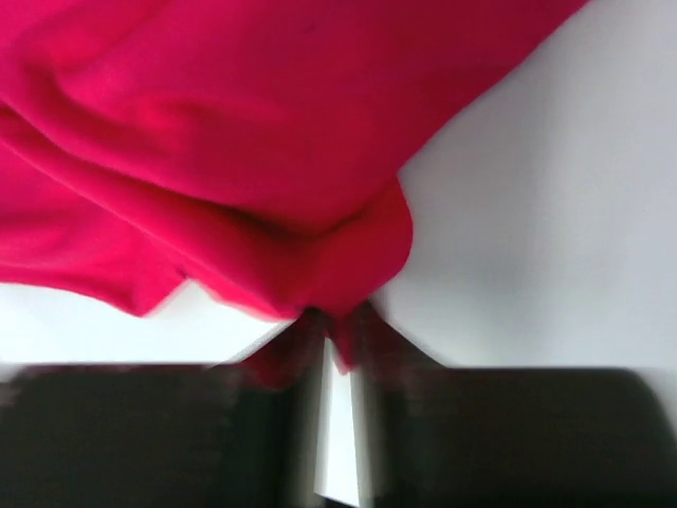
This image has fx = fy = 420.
The spot at pixel (x=580, y=284) sits 14.7 cm from the camera.
Between the spot at pixel (x=274, y=21) and the spot at pixel (x=271, y=181), the one that comes first in depth is the spot at pixel (x=274, y=21).
The distance of the spot at pixel (x=271, y=181) from the spot at pixel (x=274, y=21) is about 5.0 cm.
Depth comparison of the spot at pixel (x=519, y=143) and the spot at pixel (x=476, y=25): the farther is the spot at pixel (x=519, y=143).
As the crow flies, the spot at pixel (x=580, y=284) to the spot at pixel (x=476, y=25) is 9.5 cm.
The vector from the spot at pixel (x=519, y=143) to the spot at pixel (x=400, y=232) has a length of 5.0 cm.
The spot at pixel (x=264, y=137) is at a depth of 14.0 cm.
Measured from the camera, the spot at pixel (x=400, y=232) is 15.4 cm away.
